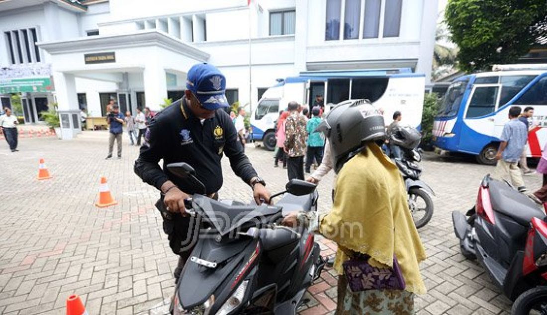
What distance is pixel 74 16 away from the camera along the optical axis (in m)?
22.6

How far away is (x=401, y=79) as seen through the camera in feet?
33.4

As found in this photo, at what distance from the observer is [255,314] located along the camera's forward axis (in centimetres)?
157

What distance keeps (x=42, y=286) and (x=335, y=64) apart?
51.3 feet

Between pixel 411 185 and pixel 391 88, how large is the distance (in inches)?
288

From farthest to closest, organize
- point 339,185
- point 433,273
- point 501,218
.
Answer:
point 433,273 → point 501,218 → point 339,185

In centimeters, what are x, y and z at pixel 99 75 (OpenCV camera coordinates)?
(-1090, -515, 1736)

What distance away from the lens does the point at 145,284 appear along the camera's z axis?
9.47 feet

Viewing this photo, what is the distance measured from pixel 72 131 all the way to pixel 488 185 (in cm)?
1832

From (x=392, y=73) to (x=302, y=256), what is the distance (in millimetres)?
10774

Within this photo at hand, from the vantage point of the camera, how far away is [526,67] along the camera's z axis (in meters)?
8.21

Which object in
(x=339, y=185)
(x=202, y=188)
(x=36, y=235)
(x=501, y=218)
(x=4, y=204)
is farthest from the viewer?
(x=4, y=204)

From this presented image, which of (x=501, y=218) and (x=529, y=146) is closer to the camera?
(x=501, y=218)

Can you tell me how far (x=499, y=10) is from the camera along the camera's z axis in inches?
409

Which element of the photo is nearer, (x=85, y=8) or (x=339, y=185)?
(x=339, y=185)

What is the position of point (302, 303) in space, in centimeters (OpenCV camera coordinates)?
(25, 127, 241)

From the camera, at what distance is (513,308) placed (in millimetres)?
2156

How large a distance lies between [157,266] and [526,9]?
46.3 feet

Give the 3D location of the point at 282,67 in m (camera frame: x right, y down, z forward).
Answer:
(0.57, -5.52, 17.06)

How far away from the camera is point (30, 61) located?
73.6 ft

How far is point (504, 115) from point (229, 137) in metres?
9.60

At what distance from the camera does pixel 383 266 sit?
1.40m
